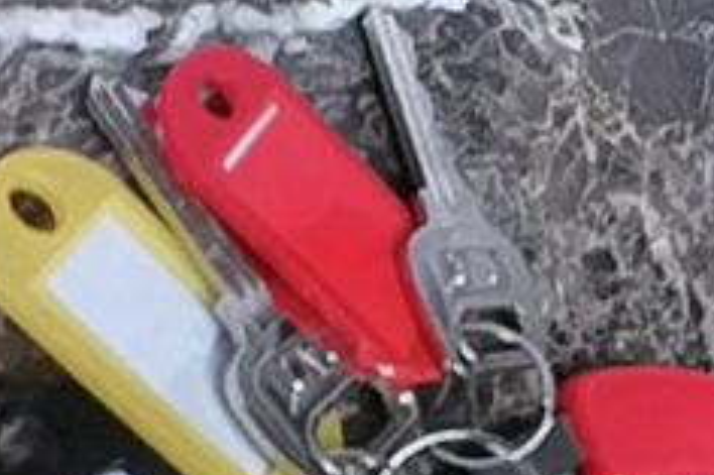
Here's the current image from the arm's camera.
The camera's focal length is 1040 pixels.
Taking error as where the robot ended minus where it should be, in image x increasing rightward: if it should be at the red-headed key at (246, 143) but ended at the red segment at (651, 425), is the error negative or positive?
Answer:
Positive.
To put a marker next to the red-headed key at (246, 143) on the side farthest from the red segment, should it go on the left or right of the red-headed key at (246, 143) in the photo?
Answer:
Left.
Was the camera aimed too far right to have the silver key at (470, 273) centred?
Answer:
No.
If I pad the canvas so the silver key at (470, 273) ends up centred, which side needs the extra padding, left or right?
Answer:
Right.
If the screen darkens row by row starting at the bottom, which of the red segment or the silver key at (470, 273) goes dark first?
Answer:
The red segment.
